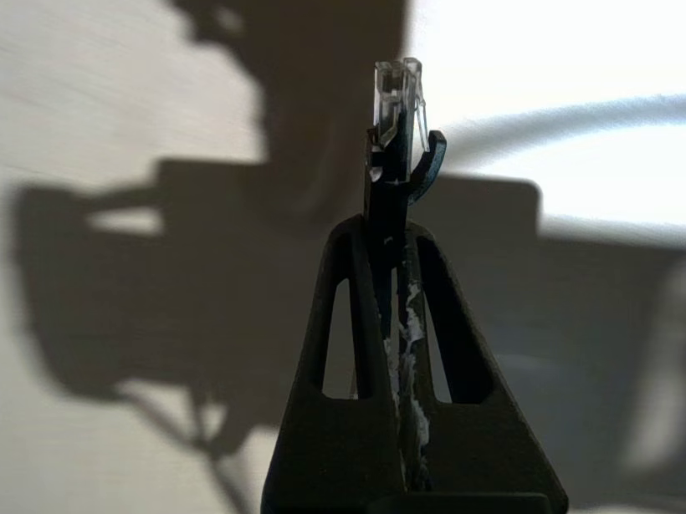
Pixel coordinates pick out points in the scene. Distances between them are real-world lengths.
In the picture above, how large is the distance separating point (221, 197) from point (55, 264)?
8.4 centimetres

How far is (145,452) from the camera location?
25.0 cm

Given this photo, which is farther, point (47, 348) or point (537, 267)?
point (47, 348)

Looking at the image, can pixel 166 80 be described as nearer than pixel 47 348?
Yes

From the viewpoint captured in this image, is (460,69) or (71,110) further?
(71,110)

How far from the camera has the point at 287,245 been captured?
0.632 ft

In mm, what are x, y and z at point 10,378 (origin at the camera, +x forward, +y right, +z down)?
(254, -158, 58)

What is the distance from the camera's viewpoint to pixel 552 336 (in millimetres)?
181

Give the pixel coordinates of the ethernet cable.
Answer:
(399, 95)

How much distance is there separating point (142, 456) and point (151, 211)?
4.87 inches

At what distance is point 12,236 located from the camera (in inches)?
8.69

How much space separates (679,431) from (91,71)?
0.764ft

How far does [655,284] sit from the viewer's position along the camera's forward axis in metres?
0.167

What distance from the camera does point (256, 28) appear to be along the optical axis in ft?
0.549

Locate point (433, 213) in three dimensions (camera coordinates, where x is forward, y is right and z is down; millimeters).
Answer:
(175, 29, -14)

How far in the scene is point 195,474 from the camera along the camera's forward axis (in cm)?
24.7

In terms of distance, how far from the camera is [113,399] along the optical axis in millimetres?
242

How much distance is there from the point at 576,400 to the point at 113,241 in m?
0.179
